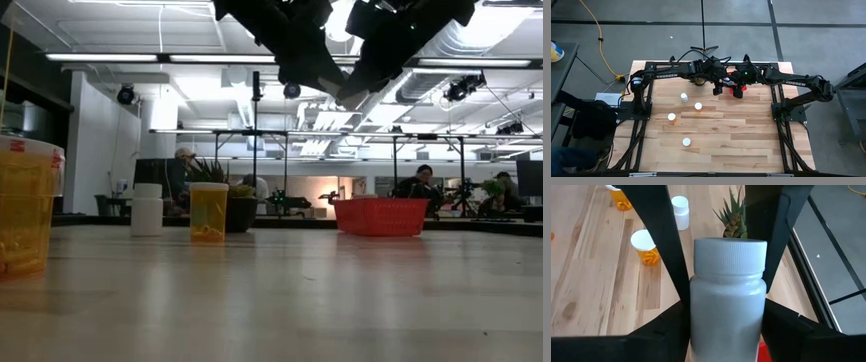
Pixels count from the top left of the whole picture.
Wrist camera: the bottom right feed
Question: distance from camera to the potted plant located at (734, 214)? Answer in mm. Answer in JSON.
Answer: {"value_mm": 305}

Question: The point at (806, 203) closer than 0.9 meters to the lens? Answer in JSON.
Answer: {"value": false}

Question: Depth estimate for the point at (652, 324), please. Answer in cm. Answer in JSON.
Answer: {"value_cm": 6.6}

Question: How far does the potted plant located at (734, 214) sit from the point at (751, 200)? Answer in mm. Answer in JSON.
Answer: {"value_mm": 221}

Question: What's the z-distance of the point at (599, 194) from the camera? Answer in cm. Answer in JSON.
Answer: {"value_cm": 41.0}

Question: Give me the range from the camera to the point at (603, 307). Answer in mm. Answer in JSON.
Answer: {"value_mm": 285}

